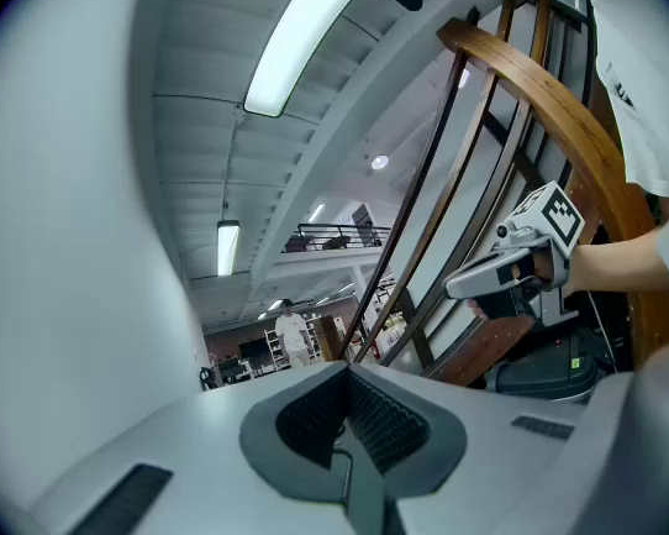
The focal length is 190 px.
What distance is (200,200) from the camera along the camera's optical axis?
153.1cm

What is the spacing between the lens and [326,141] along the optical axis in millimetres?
1236

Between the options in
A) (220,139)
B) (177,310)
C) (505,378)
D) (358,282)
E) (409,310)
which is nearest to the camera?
(505,378)

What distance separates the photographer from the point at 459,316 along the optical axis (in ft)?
6.615

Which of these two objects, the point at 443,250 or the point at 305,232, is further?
the point at 305,232

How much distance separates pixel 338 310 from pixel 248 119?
17.473 ft

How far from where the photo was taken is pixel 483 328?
2.460 feet

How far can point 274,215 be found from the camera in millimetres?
2131

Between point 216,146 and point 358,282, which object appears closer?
point 216,146

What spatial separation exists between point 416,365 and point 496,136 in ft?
10.562

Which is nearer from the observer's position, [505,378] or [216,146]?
[505,378]

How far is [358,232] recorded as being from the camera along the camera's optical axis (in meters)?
5.548

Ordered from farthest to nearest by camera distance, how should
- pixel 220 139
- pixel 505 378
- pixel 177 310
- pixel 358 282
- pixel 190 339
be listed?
pixel 358 282
pixel 190 339
pixel 177 310
pixel 220 139
pixel 505 378

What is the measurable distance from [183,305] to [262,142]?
2033mm

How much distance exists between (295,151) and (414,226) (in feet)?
6.117

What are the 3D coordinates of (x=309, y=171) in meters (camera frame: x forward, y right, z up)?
(1.438, -0.214, 0.793)

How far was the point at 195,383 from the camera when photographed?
1395 mm

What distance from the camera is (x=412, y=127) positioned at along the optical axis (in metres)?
3.500

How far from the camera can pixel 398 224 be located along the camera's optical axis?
1.010 meters

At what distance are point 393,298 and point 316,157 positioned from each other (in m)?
1.191

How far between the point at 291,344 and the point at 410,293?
215.0 centimetres

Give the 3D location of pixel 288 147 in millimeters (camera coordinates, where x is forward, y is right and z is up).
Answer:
(1389, -393, 996)

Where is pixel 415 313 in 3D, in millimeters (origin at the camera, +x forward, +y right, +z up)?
(2579, 1206, -684)
